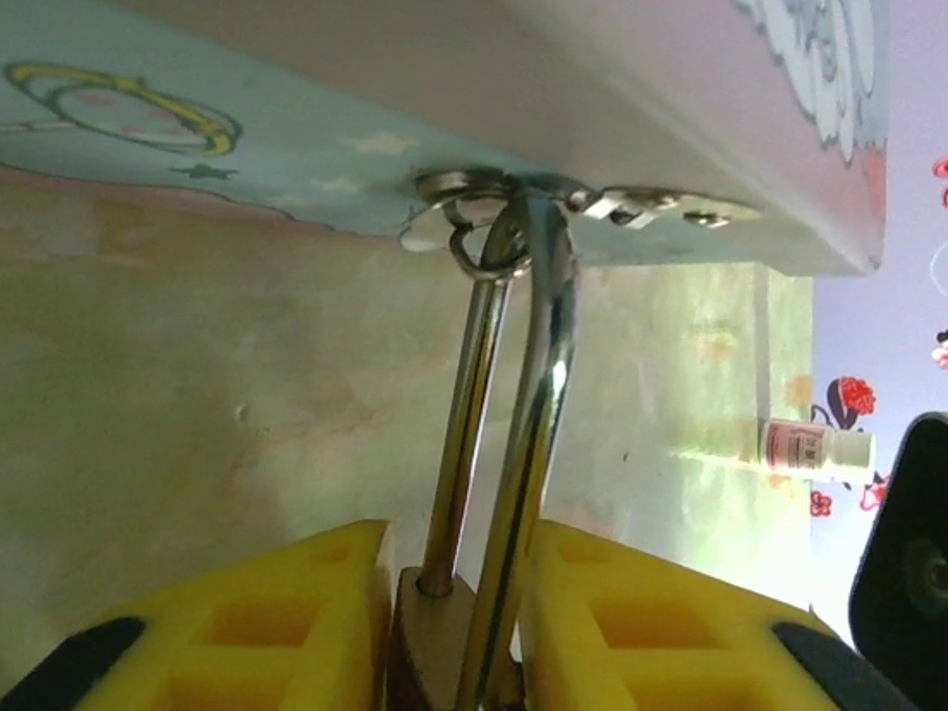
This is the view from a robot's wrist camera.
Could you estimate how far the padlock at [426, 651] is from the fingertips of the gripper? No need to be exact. Distance is 2 cm.
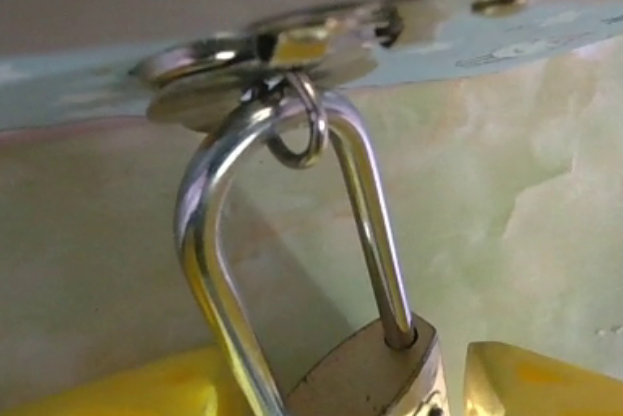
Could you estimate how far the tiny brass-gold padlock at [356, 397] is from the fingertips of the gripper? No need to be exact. Distance is 1 cm.
